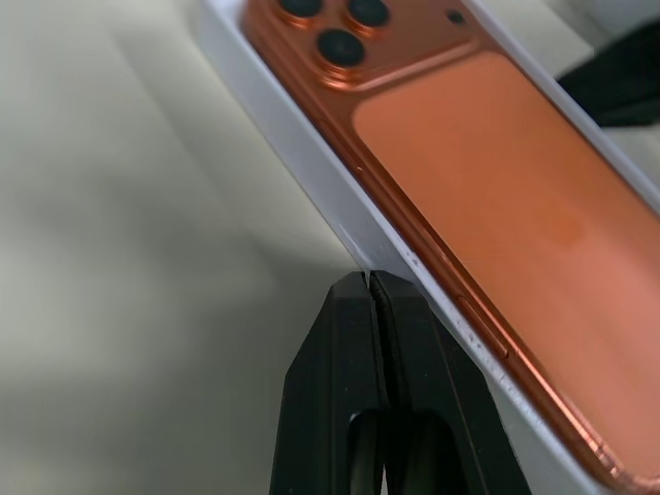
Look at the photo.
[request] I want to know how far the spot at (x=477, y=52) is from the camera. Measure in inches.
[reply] Roughly 4.6 inches.
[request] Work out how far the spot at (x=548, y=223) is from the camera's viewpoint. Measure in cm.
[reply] It's roughly 9.9 centimeters from the lens.
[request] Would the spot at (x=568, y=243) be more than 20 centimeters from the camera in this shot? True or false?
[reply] false
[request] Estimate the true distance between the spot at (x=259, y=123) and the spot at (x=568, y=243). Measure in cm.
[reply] Around 8.6 centimeters, point to point.
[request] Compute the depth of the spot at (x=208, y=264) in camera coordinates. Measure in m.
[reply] Looks like 0.097 meters.
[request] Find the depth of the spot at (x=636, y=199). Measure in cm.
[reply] 10.9 centimeters, roughly.
